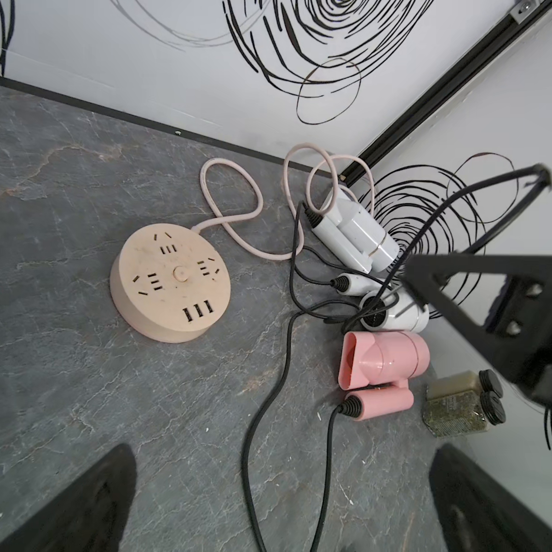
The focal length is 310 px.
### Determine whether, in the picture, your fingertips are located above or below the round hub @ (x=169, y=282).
Below

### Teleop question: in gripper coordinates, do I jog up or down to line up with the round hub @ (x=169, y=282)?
Down

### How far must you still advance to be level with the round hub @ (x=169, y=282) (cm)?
19.1 cm

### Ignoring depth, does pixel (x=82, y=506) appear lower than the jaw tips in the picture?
Yes

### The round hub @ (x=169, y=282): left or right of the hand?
Left

